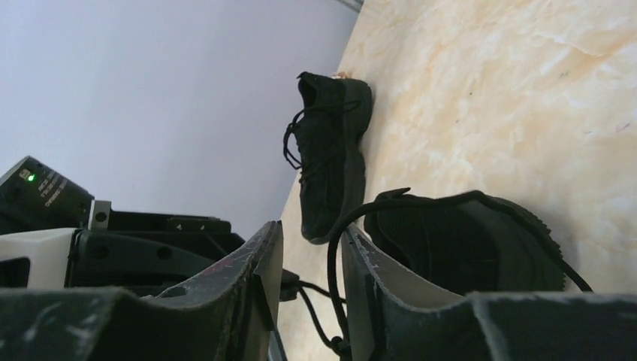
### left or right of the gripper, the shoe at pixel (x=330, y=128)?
right

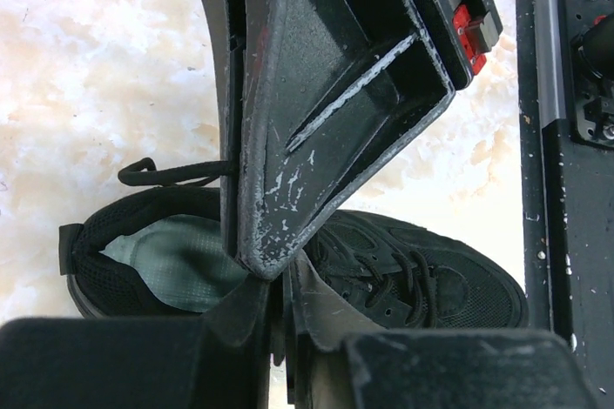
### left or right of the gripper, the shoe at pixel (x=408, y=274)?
right

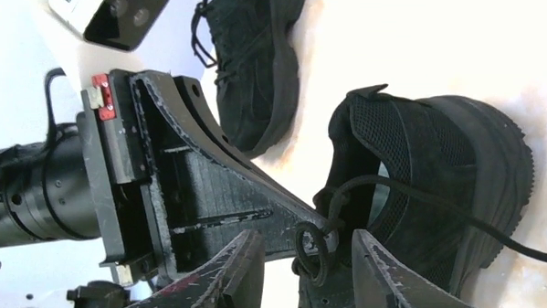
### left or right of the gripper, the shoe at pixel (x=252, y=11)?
left

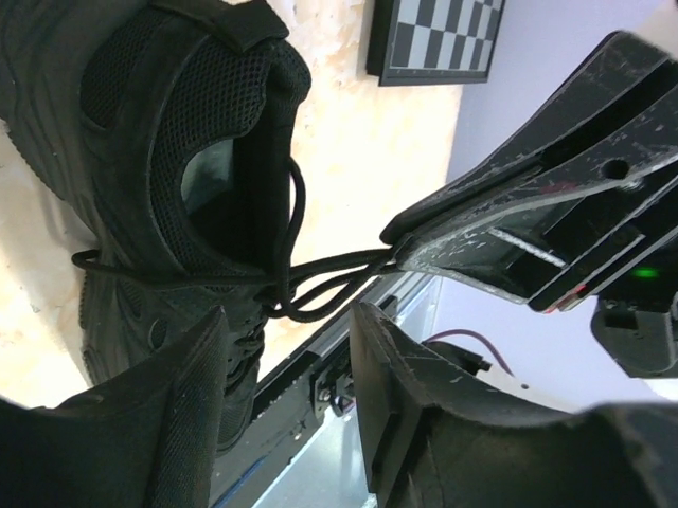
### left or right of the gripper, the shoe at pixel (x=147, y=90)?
left

